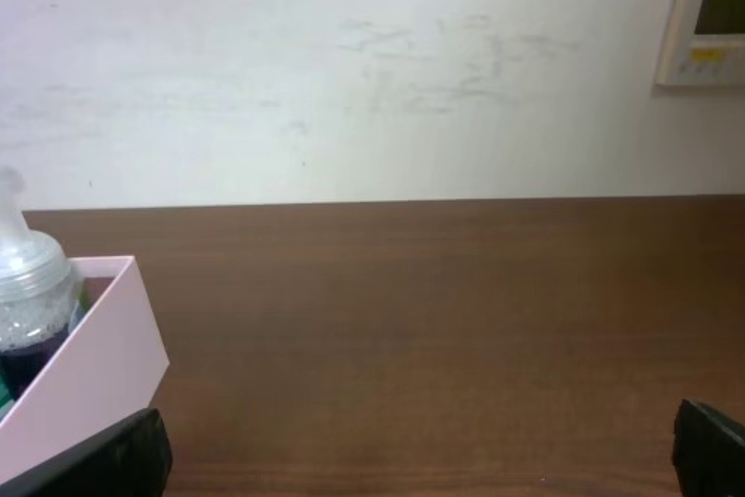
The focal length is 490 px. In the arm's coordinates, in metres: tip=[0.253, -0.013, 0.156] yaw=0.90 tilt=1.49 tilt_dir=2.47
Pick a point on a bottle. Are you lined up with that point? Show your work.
Bottle: at (32, 303)
Where the gripper would land if lowered straight down: below the picture
Offset right in the picture: about -0.196 m
Offset up in the picture: about 0.144 m
Picture right, in the arm's axes = (cos(yaw), sin(yaw)) = (cos(0.90), sin(0.90)) = (0.622, 0.783)
Picture up, in the arm's axes = (-sin(yaw), cos(yaw)) = (-0.783, 0.622)
Move = offset right * picture right + offset up * picture up = -0.196 * (0.622, 0.783) + 0.144 * (-0.783, 0.622) = (-0.235, -0.064) m
Goal = tip + move = (0.253, -0.013) + (-0.235, -0.064) = (0.018, -0.077) m
Length of the move = sqrt((-0.235)^2 + (-0.064)^2) = 0.244 m
Lined up (within 0.02 m)? 0.244 >= 0.02, so no
